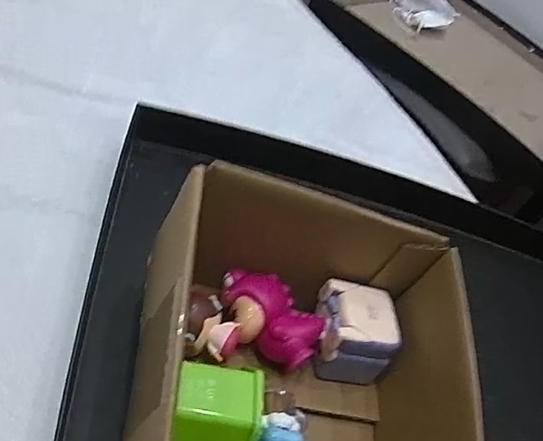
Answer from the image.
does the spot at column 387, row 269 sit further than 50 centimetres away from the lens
no
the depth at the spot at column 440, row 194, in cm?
about 49.1 centimetres
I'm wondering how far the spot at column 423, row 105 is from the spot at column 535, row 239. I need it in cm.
about 23.0 centimetres
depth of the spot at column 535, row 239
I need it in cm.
about 52.5 centimetres
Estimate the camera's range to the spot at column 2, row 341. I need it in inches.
about 12.5 inches
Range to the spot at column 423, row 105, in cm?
about 69.1 centimetres
